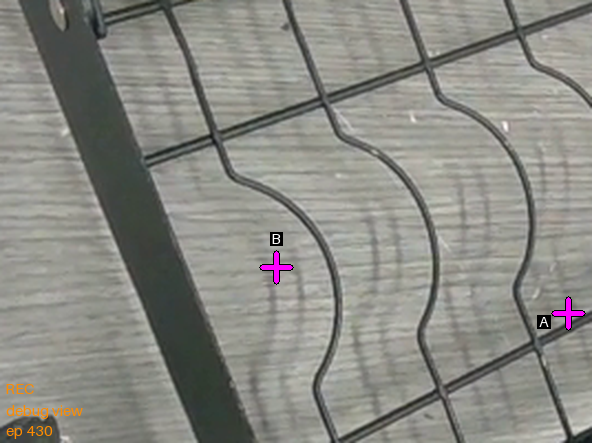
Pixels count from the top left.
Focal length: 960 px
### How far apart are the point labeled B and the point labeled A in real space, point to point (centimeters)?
10.3

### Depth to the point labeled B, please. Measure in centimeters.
28.2

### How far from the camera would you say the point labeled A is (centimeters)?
31.3

